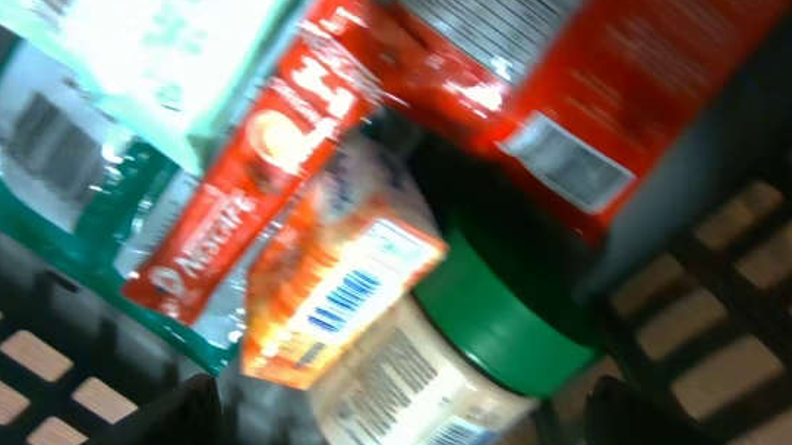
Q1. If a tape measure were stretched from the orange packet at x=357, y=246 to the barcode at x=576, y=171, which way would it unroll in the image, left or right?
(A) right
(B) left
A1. A

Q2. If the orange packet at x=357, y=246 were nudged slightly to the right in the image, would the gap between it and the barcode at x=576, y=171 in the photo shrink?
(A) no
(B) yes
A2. B

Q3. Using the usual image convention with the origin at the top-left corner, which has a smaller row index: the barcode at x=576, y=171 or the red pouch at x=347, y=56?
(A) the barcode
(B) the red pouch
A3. B

